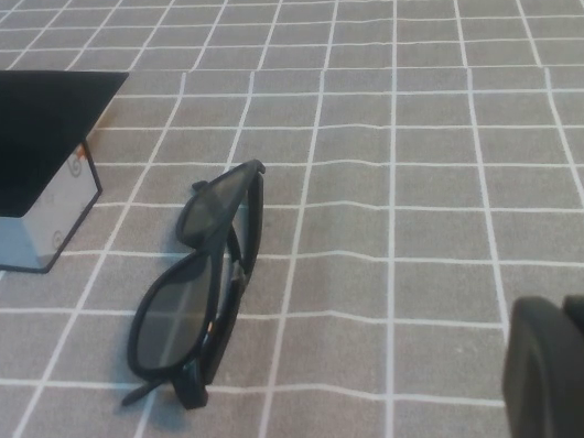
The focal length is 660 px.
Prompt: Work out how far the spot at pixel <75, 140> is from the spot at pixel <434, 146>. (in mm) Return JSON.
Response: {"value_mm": 203}

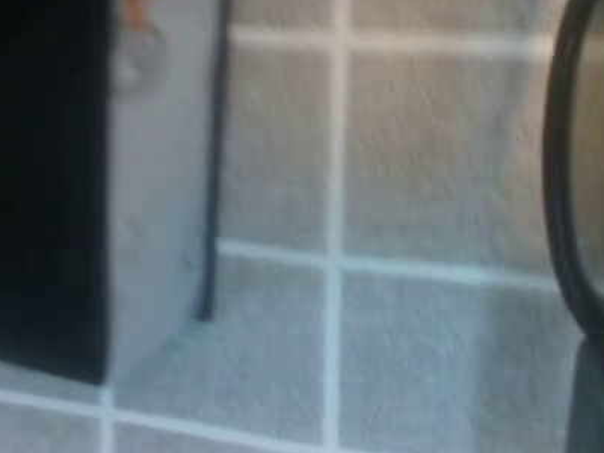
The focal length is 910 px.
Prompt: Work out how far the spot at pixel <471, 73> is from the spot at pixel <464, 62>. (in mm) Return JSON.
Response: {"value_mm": 2}

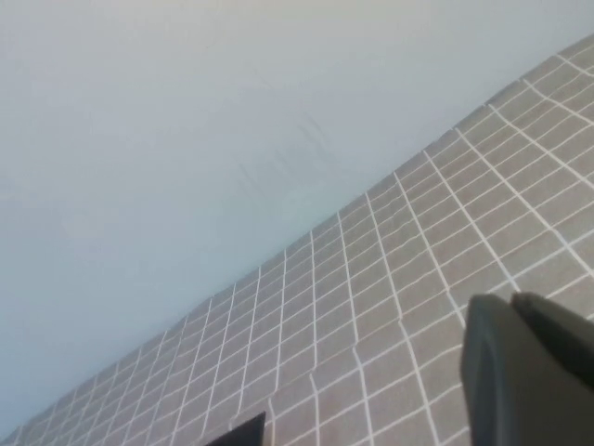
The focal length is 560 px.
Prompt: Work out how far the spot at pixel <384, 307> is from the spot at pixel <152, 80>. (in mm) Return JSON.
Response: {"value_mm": 410}

